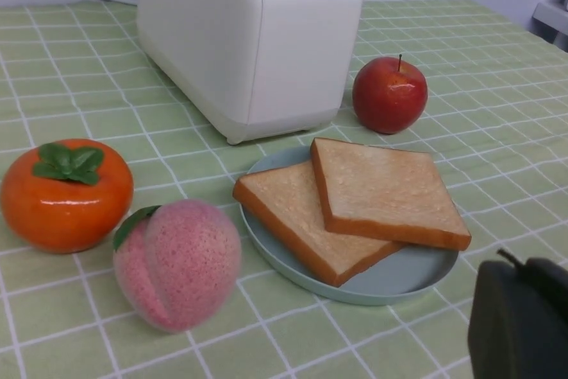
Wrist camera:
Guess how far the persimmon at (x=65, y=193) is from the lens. 375 mm
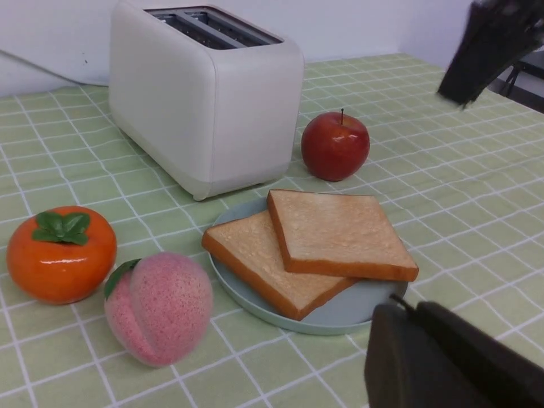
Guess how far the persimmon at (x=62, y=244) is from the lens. 394 mm
